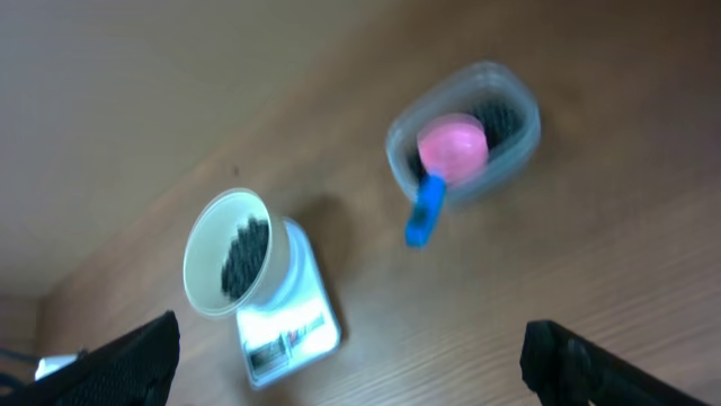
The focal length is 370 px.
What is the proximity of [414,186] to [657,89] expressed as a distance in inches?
10.69

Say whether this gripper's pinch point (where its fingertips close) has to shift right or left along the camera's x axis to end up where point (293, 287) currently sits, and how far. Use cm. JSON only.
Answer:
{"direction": "left", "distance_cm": 8.6}

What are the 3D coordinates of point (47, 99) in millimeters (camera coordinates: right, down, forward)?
(-480, -159, 562)

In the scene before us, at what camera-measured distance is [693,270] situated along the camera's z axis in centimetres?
31.8

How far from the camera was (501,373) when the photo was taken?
1.206 feet

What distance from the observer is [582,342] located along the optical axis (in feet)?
0.252

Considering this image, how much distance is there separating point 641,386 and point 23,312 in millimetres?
1274

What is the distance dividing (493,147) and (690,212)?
0.604 feet

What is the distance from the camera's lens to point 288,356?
482mm

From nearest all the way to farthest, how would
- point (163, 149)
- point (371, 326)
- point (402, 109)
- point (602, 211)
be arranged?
point (602, 211) → point (371, 326) → point (402, 109) → point (163, 149)

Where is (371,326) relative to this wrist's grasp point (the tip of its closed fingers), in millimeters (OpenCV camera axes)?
(18, 120, 362)

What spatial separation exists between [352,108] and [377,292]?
0.300 m

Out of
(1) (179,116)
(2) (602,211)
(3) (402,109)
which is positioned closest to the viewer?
(2) (602,211)

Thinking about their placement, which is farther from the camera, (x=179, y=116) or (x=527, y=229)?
(x=179, y=116)

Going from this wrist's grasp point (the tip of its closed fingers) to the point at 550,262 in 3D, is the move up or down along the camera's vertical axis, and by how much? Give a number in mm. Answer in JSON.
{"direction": "down", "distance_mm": 27}

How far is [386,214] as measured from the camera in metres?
0.499

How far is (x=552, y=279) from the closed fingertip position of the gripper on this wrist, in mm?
345

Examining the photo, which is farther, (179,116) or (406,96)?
(179,116)

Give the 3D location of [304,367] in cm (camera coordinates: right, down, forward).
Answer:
(-7.0, 22.0, 48.6)

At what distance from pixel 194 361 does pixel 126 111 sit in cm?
43.7

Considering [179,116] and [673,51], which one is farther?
[179,116]

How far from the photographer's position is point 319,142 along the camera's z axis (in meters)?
0.611

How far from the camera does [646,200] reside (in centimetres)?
35.2

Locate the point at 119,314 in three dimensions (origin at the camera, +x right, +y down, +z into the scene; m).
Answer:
(-0.489, 0.231, 0.748)

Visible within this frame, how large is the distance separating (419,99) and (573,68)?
7.71 inches

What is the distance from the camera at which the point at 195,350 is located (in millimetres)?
602

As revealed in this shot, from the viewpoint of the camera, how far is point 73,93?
56.7 cm
